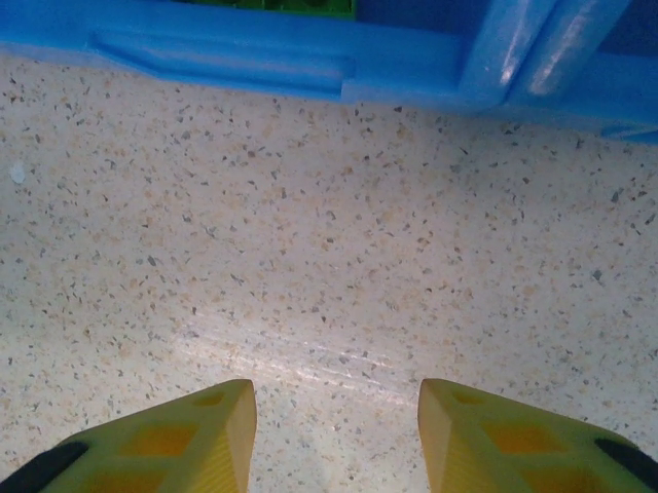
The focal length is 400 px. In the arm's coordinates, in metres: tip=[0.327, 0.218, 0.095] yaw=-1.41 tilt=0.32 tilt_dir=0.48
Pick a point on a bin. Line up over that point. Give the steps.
Bin: at (308, 62)
Spot straight below the gripper: (355, 301)
Offset right in the picture ≈ -0.009 m
Offset up in the picture ≈ 0.082 m
Picture right, in the arm's axes = (cos(yaw), sin(yaw)) = (cos(-1.41), sin(-1.41)) = (0.160, -0.987)
Picture up, in the arm's axes = (-sin(yaw), cos(yaw)) = (0.987, 0.160)
Move = offset right × picture right + offset up × picture up = -0.009 × (0.160, -0.987) + 0.082 × (0.987, 0.160) = (0.079, 0.022) m
Goal = tip + move = (0.327, 0.218) + (0.079, 0.022) = (0.406, 0.240) m
Length of the move = √(0.079² + 0.022²) = 0.082 m
Lined up already (within 0.02 m)? 0.082 ≥ 0.02, so no
